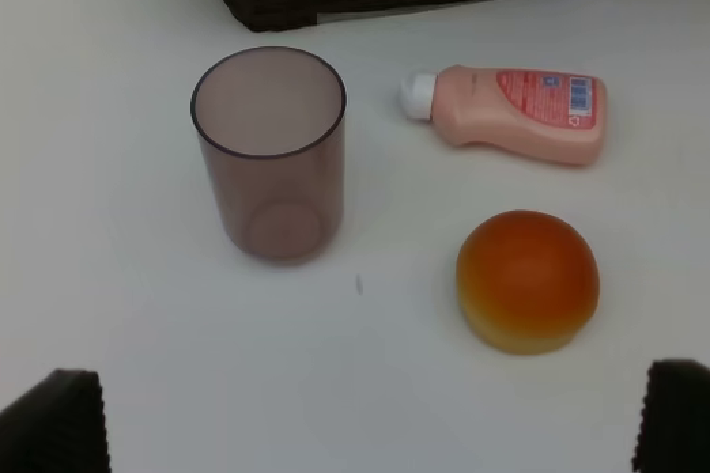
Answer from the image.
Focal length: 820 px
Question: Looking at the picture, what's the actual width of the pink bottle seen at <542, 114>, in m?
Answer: 0.043

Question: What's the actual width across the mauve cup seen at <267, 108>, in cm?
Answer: 6.3

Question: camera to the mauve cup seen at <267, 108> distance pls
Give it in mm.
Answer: 390

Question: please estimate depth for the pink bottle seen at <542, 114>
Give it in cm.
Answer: 44.7

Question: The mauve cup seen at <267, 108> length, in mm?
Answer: 106

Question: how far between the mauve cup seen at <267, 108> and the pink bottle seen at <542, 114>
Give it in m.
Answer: 0.154

